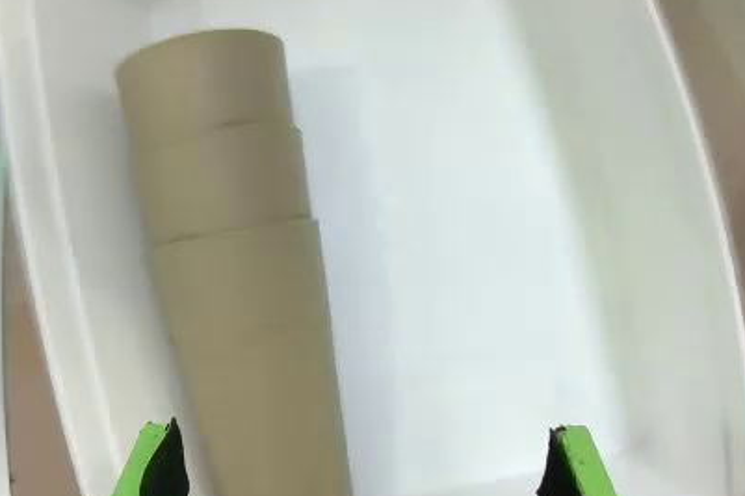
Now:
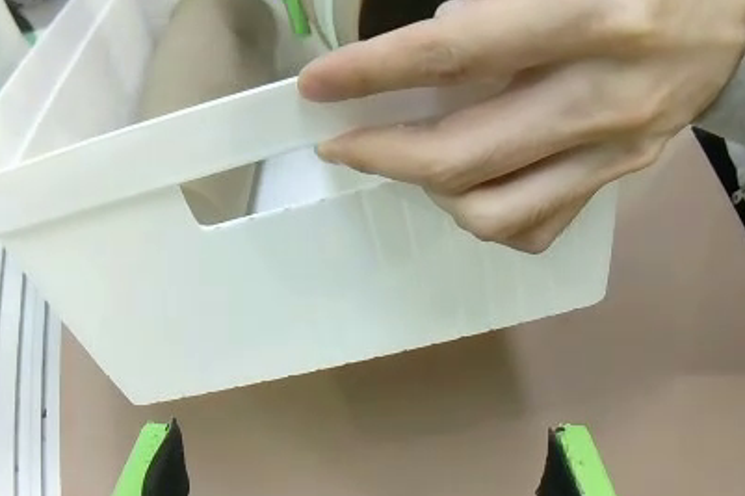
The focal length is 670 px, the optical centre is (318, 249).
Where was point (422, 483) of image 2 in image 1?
out of view
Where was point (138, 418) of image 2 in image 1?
out of view
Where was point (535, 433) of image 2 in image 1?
out of view
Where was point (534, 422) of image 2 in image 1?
out of view
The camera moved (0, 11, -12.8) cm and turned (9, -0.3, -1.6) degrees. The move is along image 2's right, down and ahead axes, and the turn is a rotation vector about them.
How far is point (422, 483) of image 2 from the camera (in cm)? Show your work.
In image 1: out of view, so can't triangulate
Depth: about 43.0 cm
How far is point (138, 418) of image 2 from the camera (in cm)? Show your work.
In image 1: out of view, so can't triangulate
Depth: about 46.7 cm
